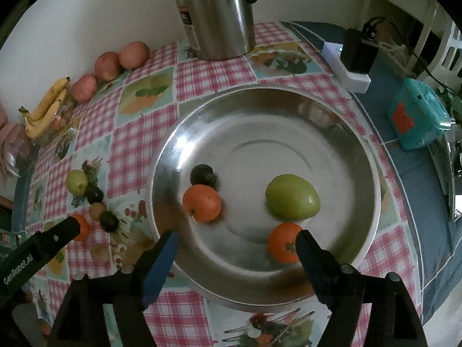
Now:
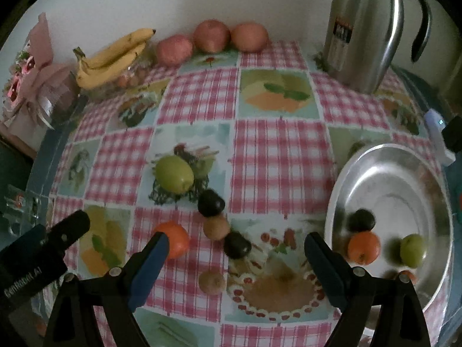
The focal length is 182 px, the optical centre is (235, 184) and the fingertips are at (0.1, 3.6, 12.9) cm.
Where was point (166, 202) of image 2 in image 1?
[79, 204]
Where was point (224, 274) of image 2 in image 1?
[109, 247]
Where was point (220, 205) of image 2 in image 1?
[98, 194]
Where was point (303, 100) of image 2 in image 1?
[162, 92]
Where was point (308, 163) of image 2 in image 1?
[157, 142]
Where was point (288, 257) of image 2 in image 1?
[143, 225]
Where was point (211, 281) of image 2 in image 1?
[103, 255]
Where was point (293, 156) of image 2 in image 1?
[146, 142]
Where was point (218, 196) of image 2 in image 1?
[97, 188]
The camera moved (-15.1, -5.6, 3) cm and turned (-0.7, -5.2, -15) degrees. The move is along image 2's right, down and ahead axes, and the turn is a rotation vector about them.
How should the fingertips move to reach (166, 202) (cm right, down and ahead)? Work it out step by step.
Match in image 1: (79, 204)
Lens distortion: too large to triangulate
Depth ~ 20.4 cm
Right of the camera ~ -8.1 cm
Down from the camera ~ 2.2 cm
From the fingertips = (right, down, depth) - fingertips = (-8.1, 2.2, 20.4) - (0.1, 3.6, 12.9) = (-8.2, -1.4, 7.5) cm
Is that point where the fingertips would close? no
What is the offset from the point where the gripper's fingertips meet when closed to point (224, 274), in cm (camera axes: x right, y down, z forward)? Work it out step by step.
Match in image 1: (109, 247)
Lens distortion: too large to triangulate
Depth ~ 16.9 cm
Right of the camera ~ -1.1 cm
Down from the camera ~ 9.2 cm
From the fingertips = (right, down, depth) - fingertips = (-1.1, 9.2, 16.9) - (0.1, 3.6, 12.9) = (-1.2, 5.6, 4.0) cm
Is that point where the fingertips would close? no
